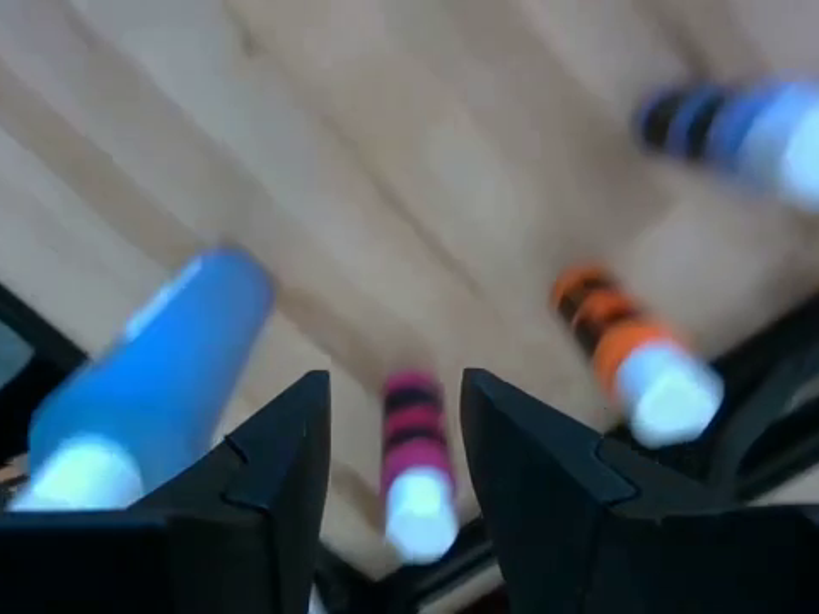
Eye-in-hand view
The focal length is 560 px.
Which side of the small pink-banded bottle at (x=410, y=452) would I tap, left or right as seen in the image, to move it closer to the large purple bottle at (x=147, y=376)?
right
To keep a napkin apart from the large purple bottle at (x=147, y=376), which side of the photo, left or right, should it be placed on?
right
